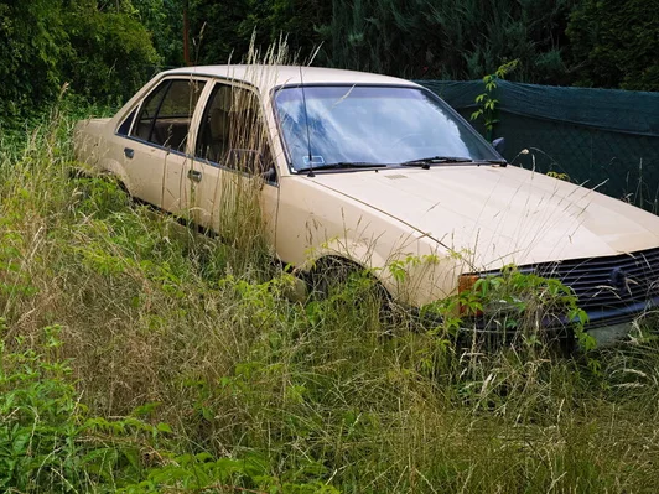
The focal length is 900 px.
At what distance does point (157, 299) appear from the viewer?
410 cm

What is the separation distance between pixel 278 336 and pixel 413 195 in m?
1.22

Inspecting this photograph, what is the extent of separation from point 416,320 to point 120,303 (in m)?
1.38

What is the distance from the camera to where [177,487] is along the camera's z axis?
8.74 ft

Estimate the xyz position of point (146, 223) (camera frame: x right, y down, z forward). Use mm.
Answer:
(-1177, -152, 5791)

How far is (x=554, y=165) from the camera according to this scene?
7.45 metres

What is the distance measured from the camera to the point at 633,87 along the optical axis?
29.8ft

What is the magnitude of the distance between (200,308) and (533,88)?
15.2 feet

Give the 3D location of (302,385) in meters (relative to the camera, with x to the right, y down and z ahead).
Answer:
(-0.11, 0.55, 3.57)

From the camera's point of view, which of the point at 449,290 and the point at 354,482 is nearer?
the point at 354,482

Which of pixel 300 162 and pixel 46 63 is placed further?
pixel 46 63

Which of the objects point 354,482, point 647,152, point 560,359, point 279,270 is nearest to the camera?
point 354,482

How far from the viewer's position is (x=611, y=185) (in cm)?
704

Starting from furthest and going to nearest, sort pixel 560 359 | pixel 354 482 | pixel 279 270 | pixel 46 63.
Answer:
pixel 46 63 → pixel 279 270 → pixel 560 359 → pixel 354 482

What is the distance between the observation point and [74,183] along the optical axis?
624cm

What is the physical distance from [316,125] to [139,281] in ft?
5.06

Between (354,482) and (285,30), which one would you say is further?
(285,30)

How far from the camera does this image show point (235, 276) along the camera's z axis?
4.86m

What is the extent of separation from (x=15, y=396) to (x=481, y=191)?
8.62 ft

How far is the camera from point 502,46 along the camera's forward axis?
10.3 metres

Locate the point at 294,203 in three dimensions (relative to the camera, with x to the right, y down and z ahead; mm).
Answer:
(-190, -234, 4838)

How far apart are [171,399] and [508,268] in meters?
1.51

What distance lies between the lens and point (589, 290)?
417 centimetres
